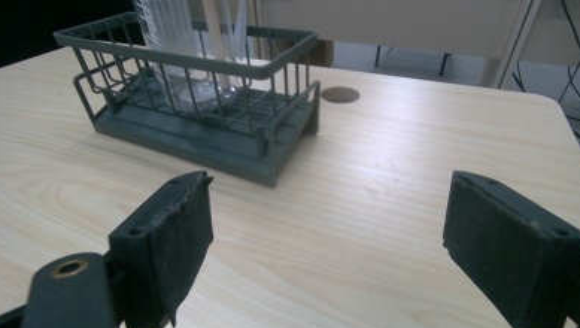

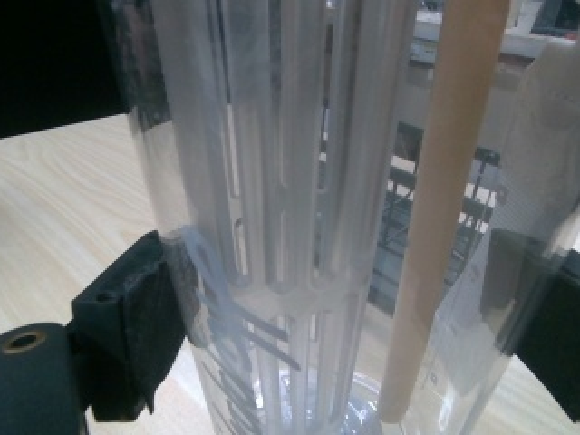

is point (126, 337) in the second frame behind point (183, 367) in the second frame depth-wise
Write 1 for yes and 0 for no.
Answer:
0
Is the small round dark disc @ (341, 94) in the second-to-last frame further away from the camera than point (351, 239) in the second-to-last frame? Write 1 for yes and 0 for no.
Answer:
1
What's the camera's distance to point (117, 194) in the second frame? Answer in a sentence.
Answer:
By my estimate, point (117, 194) in the second frame is 0.390 m from the camera.
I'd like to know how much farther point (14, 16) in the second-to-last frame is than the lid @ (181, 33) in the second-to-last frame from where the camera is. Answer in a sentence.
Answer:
Point (14, 16) in the second-to-last frame sits deeper in the scene than the lid @ (181, 33) in the second-to-last frame, by 0.671 m.
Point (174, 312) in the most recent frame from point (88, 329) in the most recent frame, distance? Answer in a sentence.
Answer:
The distance separating point (174, 312) in the most recent frame and point (88, 329) in the most recent frame is roughly 0.021 m.
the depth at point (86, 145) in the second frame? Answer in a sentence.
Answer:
The photo places point (86, 145) in the second frame at a depth of 0.481 m.
